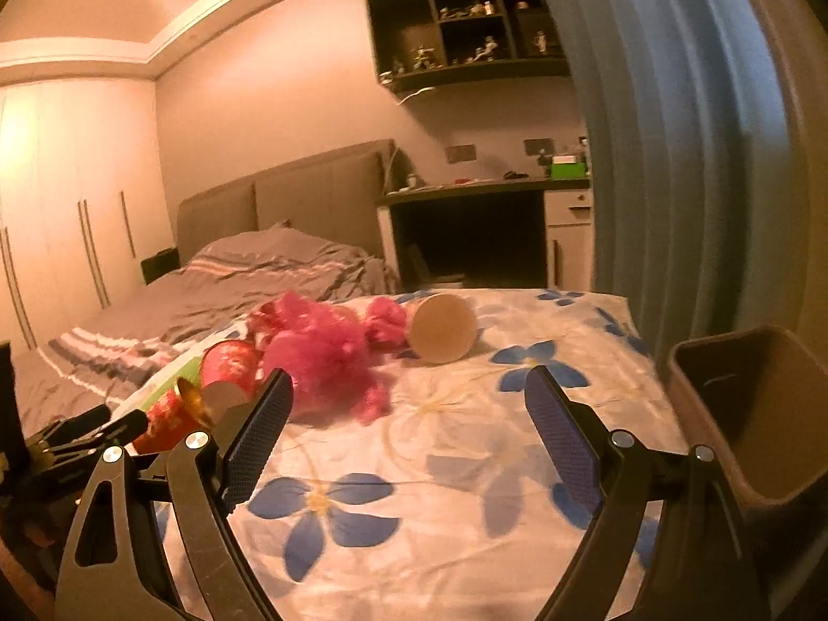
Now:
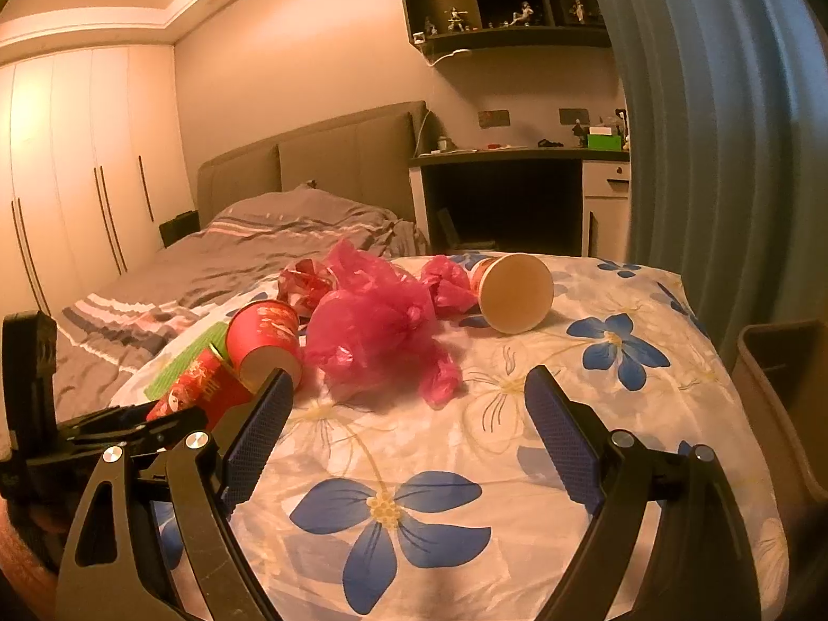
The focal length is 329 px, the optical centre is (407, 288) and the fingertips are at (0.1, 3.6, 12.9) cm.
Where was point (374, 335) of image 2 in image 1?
[315, 366]
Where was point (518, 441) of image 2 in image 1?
[428, 450]
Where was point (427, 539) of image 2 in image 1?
[349, 524]
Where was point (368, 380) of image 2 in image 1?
[312, 403]
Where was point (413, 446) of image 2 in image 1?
[344, 453]
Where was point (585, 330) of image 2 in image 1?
[508, 357]
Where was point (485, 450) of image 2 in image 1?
[401, 457]
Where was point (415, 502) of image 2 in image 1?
[341, 496]
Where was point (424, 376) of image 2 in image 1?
[358, 399]
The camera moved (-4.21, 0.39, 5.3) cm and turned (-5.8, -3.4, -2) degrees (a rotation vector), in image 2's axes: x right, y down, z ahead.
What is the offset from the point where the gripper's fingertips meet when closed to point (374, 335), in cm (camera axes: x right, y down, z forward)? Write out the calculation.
Same point in image 1: (315, 366)
Lens distortion: too large to triangulate
Estimated depth ≈ 22.0 cm
Right of the camera = (x − centre x) × depth ÷ focal length = (374 − 407) × 22.0 ÷ 329 = -2.2 cm
Down from the camera = (y − centre y) × depth ÷ focal length = (335 − 288) × 22.0 ÷ 329 = 3.1 cm
From the fingertips = (right, down, depth) − fingertips = (-2.2, 3.1, 22.0) − (0.1, 3.6, 12.9) = (-2.3, -0.5, 9.1) cm
Would the fingertips close on that exact spot? no
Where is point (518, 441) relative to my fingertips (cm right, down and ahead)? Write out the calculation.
Same point in image 1: (428, 450)
Lens distortion: too large to triangulate
Estimated depth ≈ 17.6 cm
Right of the camera ≈ 6.7 cm
Down from the camera ≈ 9.2 cm
From the fingertips = (right, down, depth) − fingertips = (6.7, 9.2, 17.6) − (0.1, 3.6, 12.9) = (6.6, 5.6, 4.7) cm
Would the fingertips close on that exact spot? no
